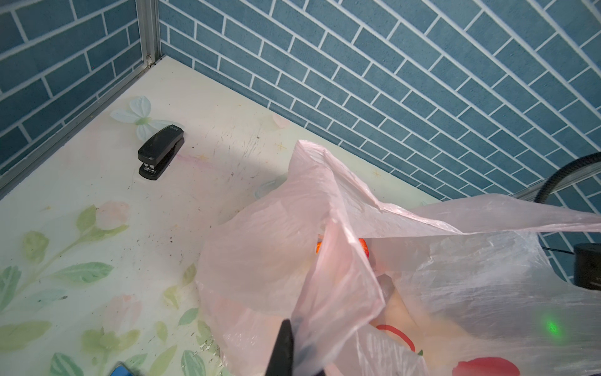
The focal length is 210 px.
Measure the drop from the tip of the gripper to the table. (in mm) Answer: 257
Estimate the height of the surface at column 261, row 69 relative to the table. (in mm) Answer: 69
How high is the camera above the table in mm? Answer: 355
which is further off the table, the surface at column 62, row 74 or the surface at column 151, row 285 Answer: surface at column 62, row 74
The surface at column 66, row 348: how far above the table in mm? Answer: 0
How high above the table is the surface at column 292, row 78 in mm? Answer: 88
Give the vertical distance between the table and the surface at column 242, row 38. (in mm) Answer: 109
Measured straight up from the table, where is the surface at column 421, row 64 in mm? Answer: 261
